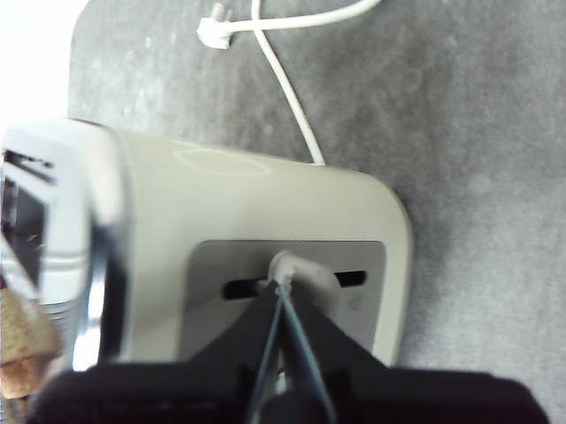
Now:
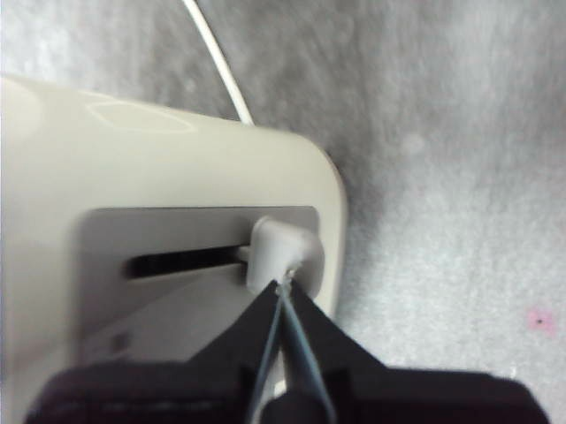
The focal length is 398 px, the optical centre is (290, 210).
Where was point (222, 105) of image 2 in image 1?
[297, 147]
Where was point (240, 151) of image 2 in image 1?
[318, 188]
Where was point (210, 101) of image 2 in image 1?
[286, 143]
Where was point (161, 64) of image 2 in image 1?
[243, 110]
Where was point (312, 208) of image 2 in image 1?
[380, 242]
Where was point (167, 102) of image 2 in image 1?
[247, 144]
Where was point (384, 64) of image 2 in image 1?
[451, 111]
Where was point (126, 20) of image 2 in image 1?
[214, 73]
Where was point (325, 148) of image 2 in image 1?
[393, 187]
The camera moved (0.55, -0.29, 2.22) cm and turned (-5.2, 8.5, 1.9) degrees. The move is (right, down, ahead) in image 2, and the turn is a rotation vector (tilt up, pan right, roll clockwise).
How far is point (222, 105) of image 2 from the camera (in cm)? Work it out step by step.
In image 1: (297, 147)
Lens distortion: small
Corrected for the turn = (297, 147) rotated by (5.2, -8.5, -1.9) degrees = (234, 109)
Shift in x = 234 - 222 = 12 px
Pixels from centre = 234 - 290 = -56 px
Depth = (focal length * move right - pixels from centre * move ahead) / shift = (398 * 0.55 - (-56) * 2.22) / 12 = (218.9 - (-124.32)) / 12 = 343.22 / 12 = 28.6 cm
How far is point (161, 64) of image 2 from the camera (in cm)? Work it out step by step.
In image 1: (243, 110)
Lens distortion: small
Corrected for the turn = (243, 110) rotated by (5.2, -8.5, -1.9) degrees = (175, 70)
Shift in x = 175 - 161 = 14 px
Pixels from centre = 175 - 290 = -115 px
Depth = (focal length * move right - pixels from centre * move ahead) / shift = (398 * 0.55 - (-115) * 2.22) / 14 = (218.9 - (-255.3)) / 14 = 474.2 / 14 = 33.9 cm
